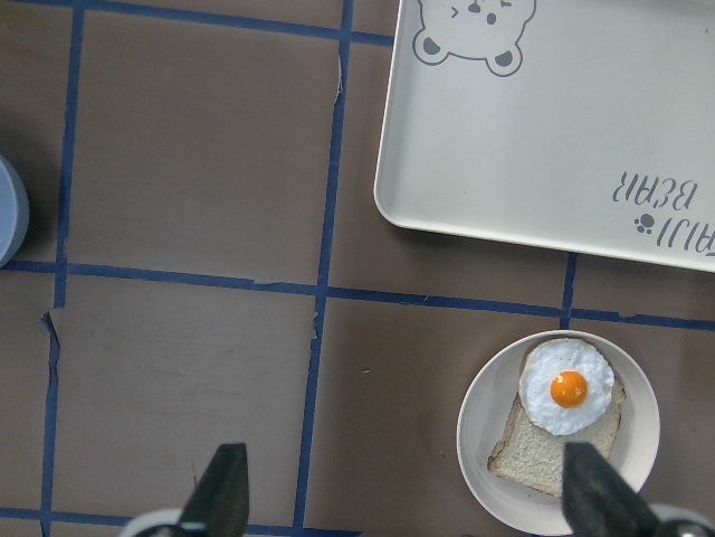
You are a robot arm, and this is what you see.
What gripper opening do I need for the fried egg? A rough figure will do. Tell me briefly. Around 0.09m across.
